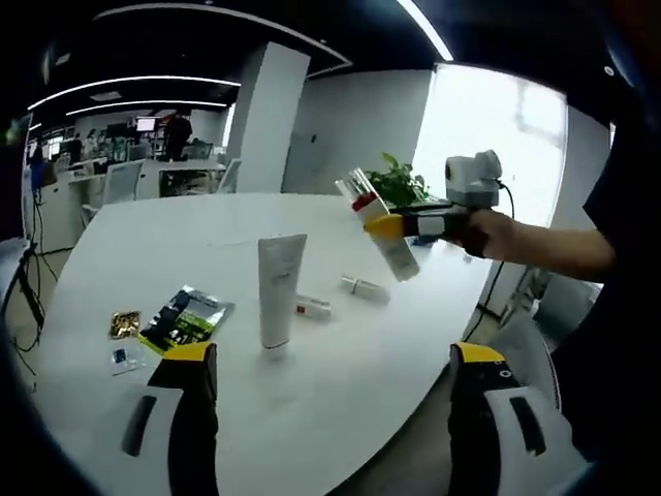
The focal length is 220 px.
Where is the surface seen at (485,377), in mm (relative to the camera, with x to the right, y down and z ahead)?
(65, 56, 65)

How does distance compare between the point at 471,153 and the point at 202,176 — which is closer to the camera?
the point at 471,153

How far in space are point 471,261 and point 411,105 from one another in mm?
2330

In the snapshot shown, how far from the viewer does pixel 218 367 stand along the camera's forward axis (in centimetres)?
23.6

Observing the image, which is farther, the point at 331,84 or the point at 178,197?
the point at 331,84

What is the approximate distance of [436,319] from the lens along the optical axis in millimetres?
449

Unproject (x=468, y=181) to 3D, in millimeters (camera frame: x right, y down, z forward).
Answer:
(162, -80, 220)

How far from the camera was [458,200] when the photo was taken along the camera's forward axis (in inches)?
9.59

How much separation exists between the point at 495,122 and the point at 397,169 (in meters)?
1.801

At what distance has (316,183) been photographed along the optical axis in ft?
11.564

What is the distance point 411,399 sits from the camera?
0.825 ft

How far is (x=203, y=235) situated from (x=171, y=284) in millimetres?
258

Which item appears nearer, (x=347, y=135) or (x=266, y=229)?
(x=266, y=229)

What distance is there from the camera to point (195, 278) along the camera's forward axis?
1.279ft

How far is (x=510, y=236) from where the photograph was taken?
0.213 metres

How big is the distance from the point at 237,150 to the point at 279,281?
120.68 inches

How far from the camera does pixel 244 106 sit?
7.937 feet
